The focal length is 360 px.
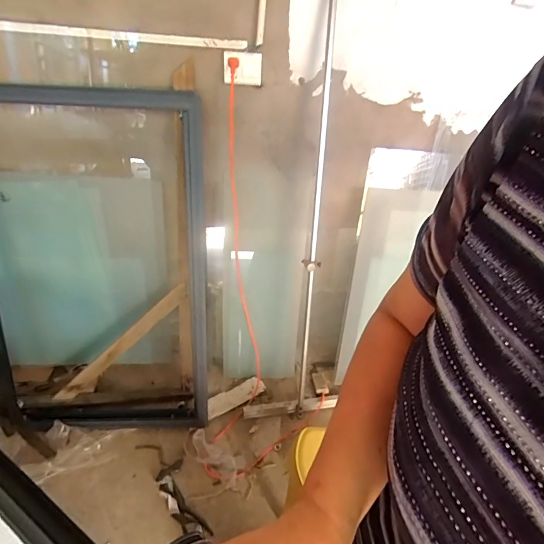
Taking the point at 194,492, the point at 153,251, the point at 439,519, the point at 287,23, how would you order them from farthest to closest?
the point at 153,251 > the point at 194,492 > the point at 287,23 > the point at 439,519

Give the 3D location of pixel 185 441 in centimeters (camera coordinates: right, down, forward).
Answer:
(-31.1, 60.9, 128.0)

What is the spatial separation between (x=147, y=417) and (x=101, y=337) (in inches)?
17.36

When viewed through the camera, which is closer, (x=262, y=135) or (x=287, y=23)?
(x=287, y=23)

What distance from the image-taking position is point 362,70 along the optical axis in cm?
113.0

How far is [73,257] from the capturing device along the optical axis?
54.09 inches

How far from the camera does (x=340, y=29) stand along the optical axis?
3.353ft

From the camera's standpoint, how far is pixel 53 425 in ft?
4.18

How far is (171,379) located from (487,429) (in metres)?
1.44

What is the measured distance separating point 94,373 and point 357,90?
138.0 cm

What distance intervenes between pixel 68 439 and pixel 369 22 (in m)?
1.68

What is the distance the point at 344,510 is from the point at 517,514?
12.1 centimetres

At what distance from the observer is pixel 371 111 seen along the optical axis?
3.980 ft

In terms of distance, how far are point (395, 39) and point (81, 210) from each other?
1.19 m

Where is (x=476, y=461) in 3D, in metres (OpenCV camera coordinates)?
(0.095, 0.088, 0.166)

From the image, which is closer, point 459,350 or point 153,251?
point 459,350

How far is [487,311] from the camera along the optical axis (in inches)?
7.20

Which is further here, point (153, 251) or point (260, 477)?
point (153, 251)

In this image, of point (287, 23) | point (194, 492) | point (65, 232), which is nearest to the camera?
point (287, 23)

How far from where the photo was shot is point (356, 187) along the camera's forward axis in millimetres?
1354

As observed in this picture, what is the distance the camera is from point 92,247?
138.3 centimetres

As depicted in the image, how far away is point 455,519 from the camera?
16.4cm

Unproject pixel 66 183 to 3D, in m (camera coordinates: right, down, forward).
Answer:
(-0.704, -0.303, 1.220)
